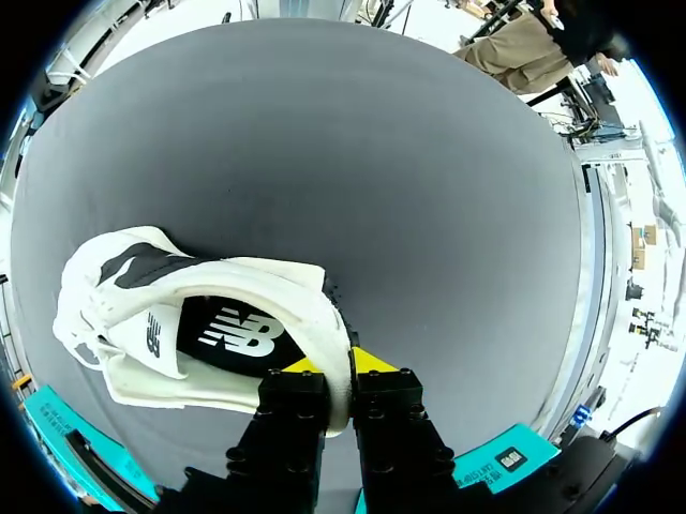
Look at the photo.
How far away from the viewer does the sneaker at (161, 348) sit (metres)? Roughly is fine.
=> 0.08
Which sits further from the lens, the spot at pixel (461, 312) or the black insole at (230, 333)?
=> spot at pixel (461, 312)
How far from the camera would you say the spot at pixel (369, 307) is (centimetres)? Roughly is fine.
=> 19
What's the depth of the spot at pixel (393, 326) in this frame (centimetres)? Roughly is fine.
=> 20
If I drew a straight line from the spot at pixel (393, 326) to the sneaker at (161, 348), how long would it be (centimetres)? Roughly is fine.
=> 18
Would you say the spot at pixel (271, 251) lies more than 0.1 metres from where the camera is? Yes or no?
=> Yes.
